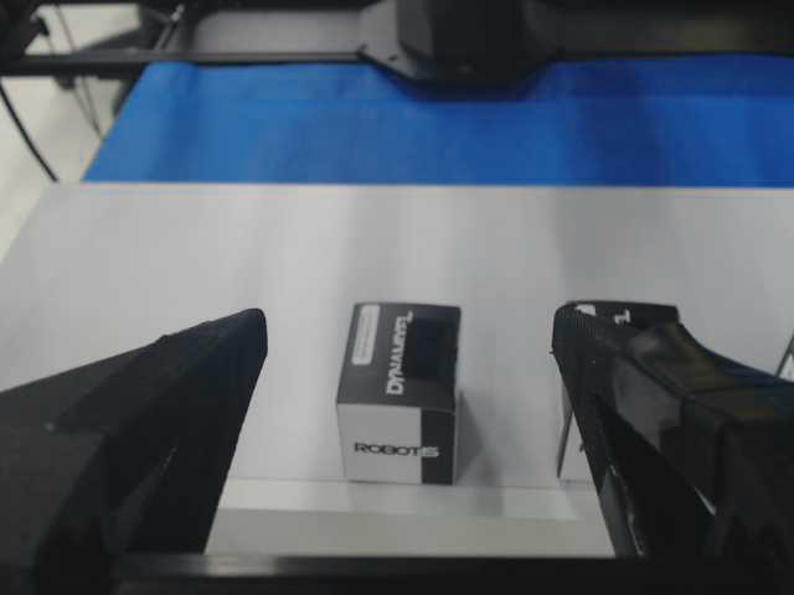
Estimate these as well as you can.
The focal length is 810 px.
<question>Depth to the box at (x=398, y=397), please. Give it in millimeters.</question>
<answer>I'd estimate 317mm.</answer>
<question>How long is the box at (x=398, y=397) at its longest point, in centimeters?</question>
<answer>I'd say 7.7cm.</answer>
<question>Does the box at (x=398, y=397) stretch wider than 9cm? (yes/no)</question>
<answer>no</answer>
